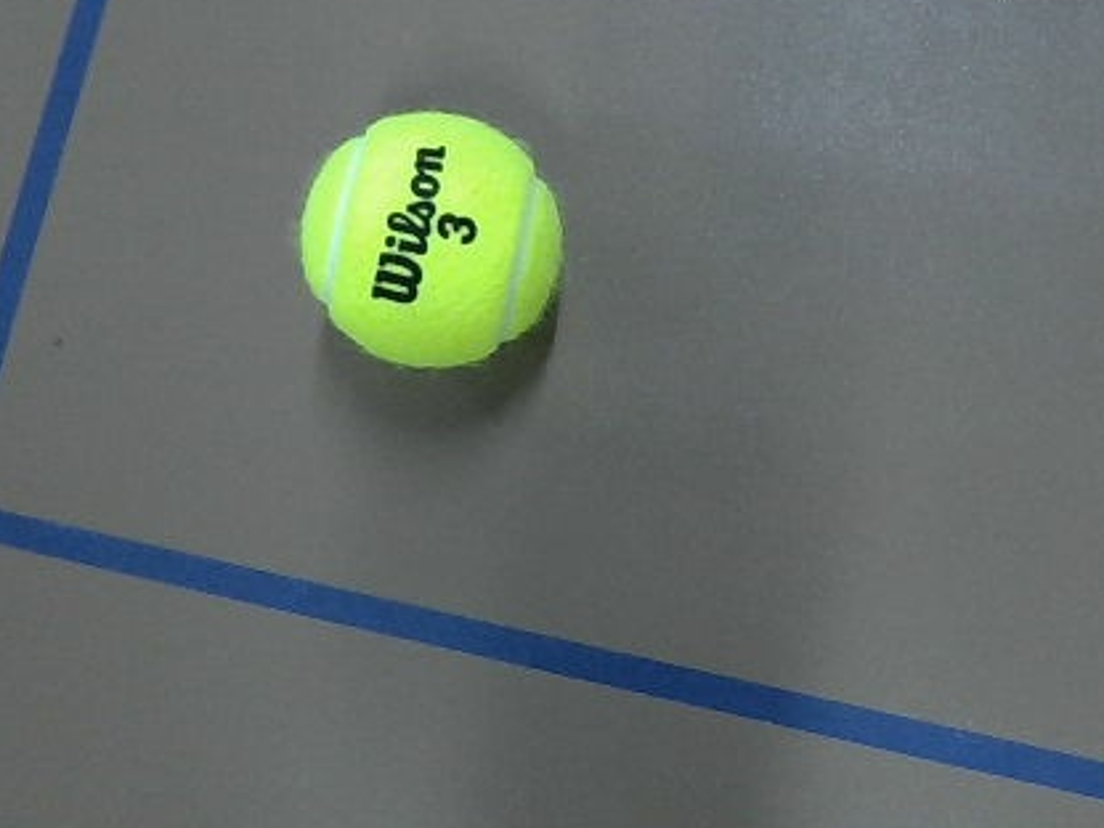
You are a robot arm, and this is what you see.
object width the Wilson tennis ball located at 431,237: 64 mm
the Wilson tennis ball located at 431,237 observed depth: 305 mm
